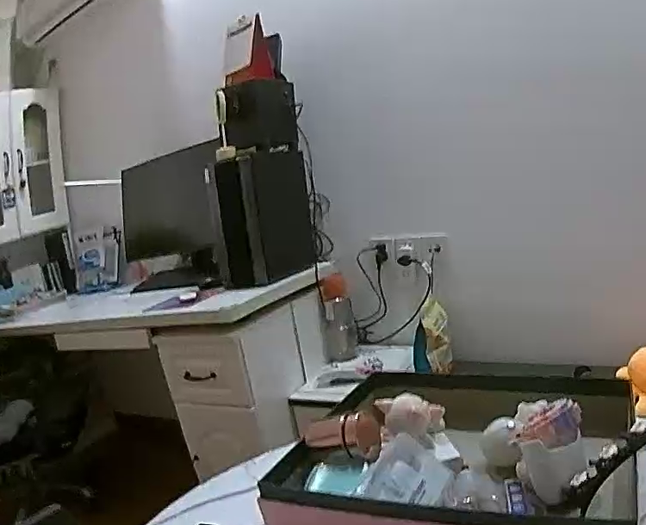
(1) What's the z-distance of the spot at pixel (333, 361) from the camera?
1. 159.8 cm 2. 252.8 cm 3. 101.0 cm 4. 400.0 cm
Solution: 1. 159.8 cm
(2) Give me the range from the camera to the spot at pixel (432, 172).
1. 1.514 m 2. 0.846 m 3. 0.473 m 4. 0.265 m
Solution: 1. 1.514 m
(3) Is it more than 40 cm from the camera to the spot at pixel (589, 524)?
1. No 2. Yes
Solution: 1. No
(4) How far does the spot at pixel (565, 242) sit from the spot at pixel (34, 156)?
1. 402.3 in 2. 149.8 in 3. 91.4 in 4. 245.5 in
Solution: 3. 91.4 in
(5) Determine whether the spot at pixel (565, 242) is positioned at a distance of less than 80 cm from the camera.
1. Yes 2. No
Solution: 2. No
